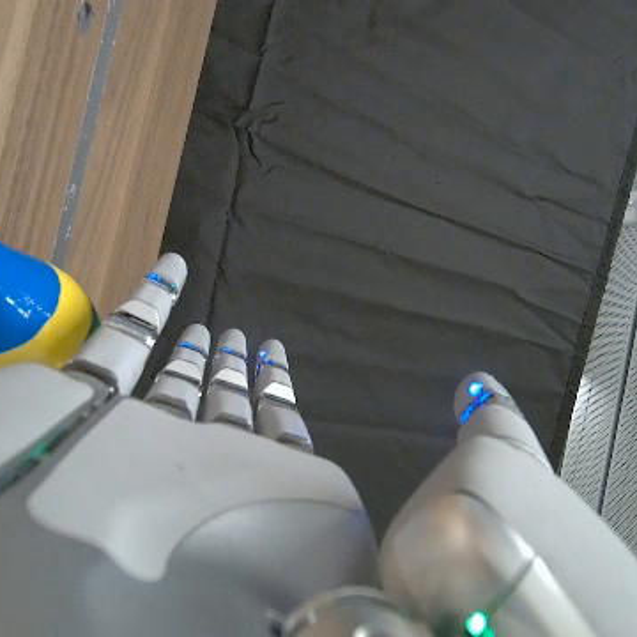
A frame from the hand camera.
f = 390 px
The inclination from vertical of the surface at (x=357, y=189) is 9 deg.
